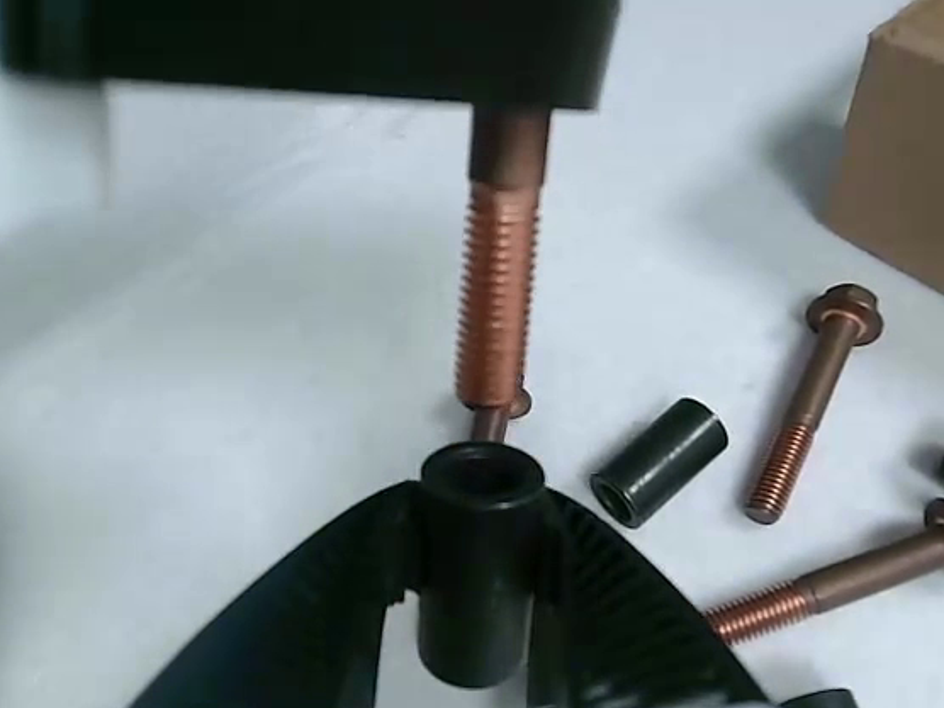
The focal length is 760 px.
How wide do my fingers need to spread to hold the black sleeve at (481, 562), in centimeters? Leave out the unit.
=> 1.9
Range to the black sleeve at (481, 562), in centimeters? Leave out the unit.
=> 11.3
